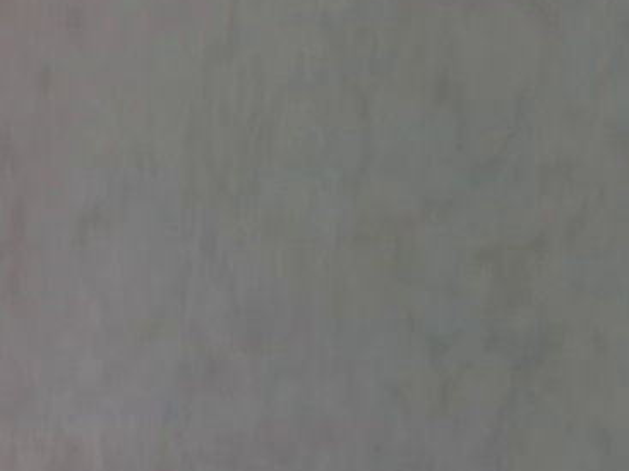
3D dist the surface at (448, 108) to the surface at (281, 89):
0.077 meters
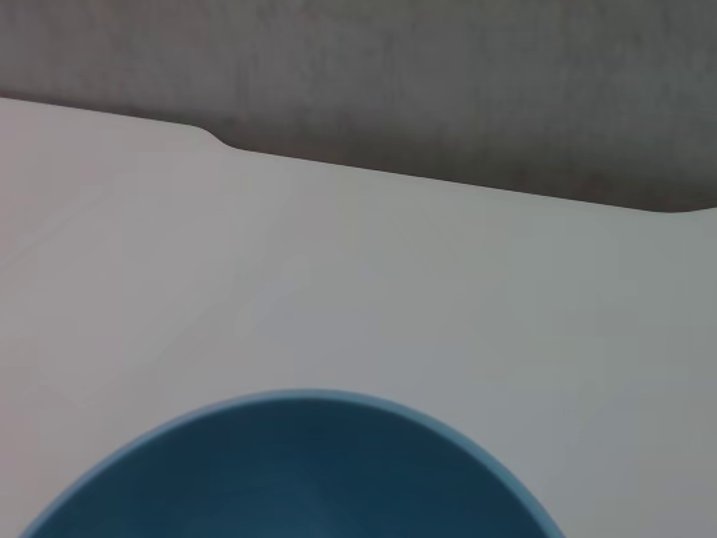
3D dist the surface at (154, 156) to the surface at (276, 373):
0.233 meters
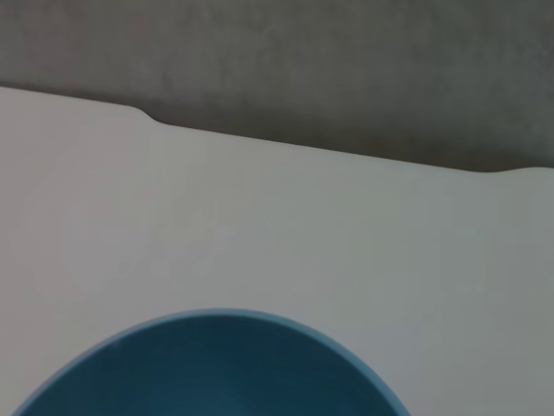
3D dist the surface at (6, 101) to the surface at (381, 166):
0.381 meters
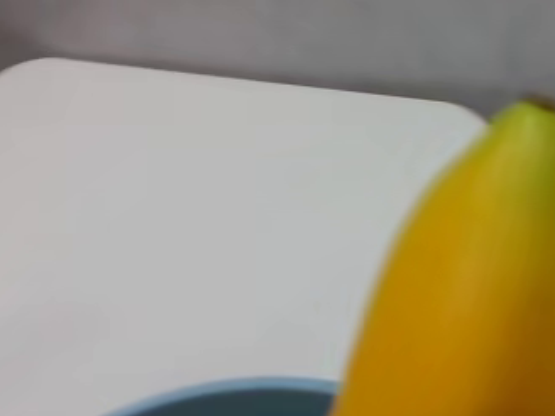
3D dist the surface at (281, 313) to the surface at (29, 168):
0.224 meters
